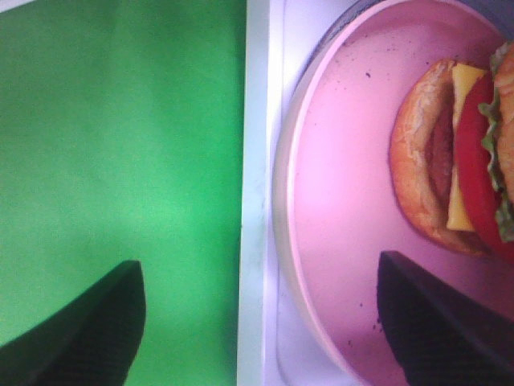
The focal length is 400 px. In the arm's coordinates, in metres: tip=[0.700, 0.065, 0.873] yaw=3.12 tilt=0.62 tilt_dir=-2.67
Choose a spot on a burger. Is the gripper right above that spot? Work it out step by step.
Burger: pixel (457, 153)
Going straight down, the gripper lands at: (137, 218)
Gap right in the picture ≈ 0.129 m
Gap up in the picture ≈ 0.038 m
Picture right, in the arm's axes = (cos(yaw), sin(yaw)) = (cos(3.12), sin(3.12)) = (-1.000, 0.022)
Picture up, in the arm's axes = (-sin(yaw), cos(yaw)) = (-0.022, -1.000)
Move = gap right × picture right + gap up × picture up = 0.129 × (-1.000, 0.022) + 0.038 × (-0.022, -1.000) = (-0.130, -0.035) m
New position = tip + move = (0.700, 0.065) + (-0.130, -0.035) = (0.570, 0.030) m
Distance to move = √((-0.130)² + (-0.035)²) = 0.135 m
Lined up (within 0.02 m)? 0.135 ≥ 0.02, so no
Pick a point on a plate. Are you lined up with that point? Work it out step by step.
Plate: pixel (345, 209)
Going straight down, the gripper lands at: (137, 218)
Gap right in the picture ≈ 0.096 m
Gap up in the picture ≈ 0.006 m
Picture right, in the arm's axes = (cos(yaw), sin(yaw)) = (cos(3.12), sin(3.12)) = (-1.000, 0.022)
Picture up, in the arm's axes = (-sin(yaw), cos(yaw)) = (-0.022, -1.000)
Move = gap right × picture right + gap up × picture up = 0.096 × (-1.000, 0.022) + 0.006 × (-0.022, -1.000) = (-0.096, -0.004) m
New position = tip + move = (0.700, 0.065) + (-0.096, -0.004) = (0.604, 0.061) m
Distance to move = √((-0.096)² + (-0.004)²) = 0.096 m
Lined up (within 0.02 m)? 0.096 ≥ 0.02, so no
